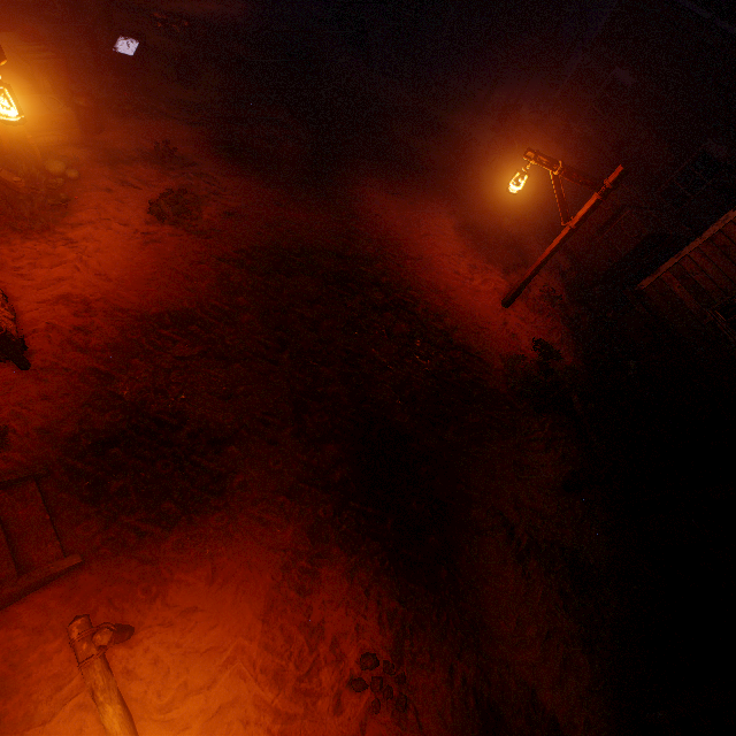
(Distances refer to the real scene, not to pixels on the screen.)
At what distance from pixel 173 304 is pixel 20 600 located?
4.19 meters

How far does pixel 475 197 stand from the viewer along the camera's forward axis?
11250 mm

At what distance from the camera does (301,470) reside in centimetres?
527

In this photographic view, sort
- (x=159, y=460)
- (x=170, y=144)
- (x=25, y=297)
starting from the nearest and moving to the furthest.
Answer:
1. (x=159, y=460)
2. (x=25, y=297)
3. (x=170, y=144)

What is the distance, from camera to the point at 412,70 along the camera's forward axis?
15.5m

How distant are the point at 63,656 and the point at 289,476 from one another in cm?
277

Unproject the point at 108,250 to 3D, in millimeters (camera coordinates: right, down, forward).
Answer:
(-4437, -2017, 6297)

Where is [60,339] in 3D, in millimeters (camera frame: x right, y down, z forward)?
(-4405, -403, 5270)

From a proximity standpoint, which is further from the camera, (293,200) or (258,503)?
(293,200)

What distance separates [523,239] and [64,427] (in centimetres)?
1126

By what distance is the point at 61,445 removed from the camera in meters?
4.58

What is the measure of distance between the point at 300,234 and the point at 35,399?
17.8 ft

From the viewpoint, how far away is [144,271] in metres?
6.30

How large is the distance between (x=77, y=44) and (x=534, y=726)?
16386mm

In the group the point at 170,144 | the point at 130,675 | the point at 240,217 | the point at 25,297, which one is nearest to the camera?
the point at 130,675

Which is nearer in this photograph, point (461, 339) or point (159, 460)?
point (159, 460)

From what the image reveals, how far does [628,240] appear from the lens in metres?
9.60

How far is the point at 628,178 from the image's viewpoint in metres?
11.3

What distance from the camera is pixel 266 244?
24.7 feet

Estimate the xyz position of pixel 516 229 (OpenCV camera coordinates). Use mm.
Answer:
(4369, -4066, 10797)

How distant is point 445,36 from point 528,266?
41.4ft

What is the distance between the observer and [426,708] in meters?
4.25

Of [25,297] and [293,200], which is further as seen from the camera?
[293,200]
